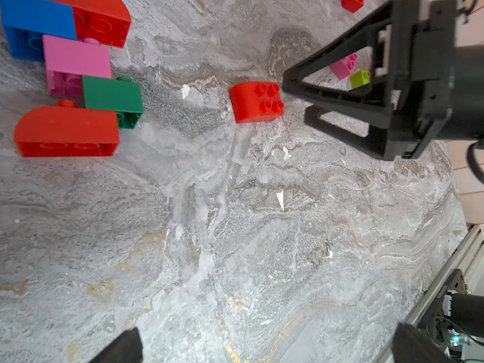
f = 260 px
- Relative to the gripper, is the pink brick located at 73,58 on the right or the left in this photo?
[A] right [B] left
- B
- What should the robot do to move the pink brick located at 73,58 to where the blue brick located at 34,16 is? Give the distances along the camera's left/right, up/down and forward/back. [centimeters]
- left 1.5 centimetres; up 1.8 centimetres; back 0.8 centimetres
